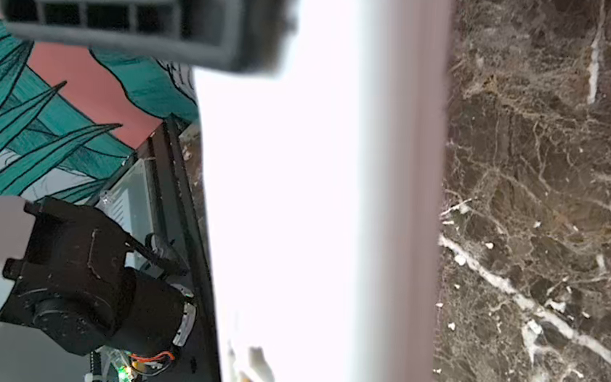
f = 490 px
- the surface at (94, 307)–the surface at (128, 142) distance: 37 cm.
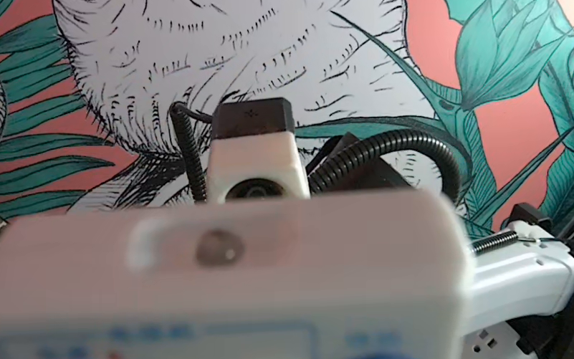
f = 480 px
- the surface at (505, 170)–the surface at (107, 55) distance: 61 cm.
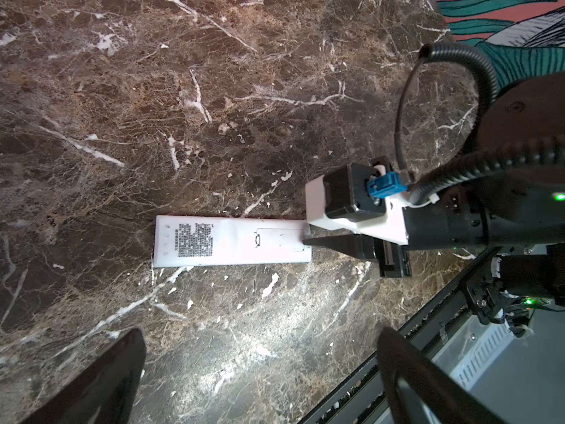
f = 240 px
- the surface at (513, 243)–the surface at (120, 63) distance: 41 cm.
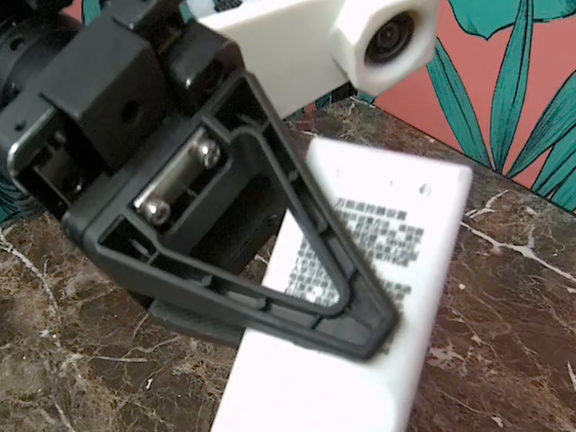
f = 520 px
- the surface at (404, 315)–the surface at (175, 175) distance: 7 cm.
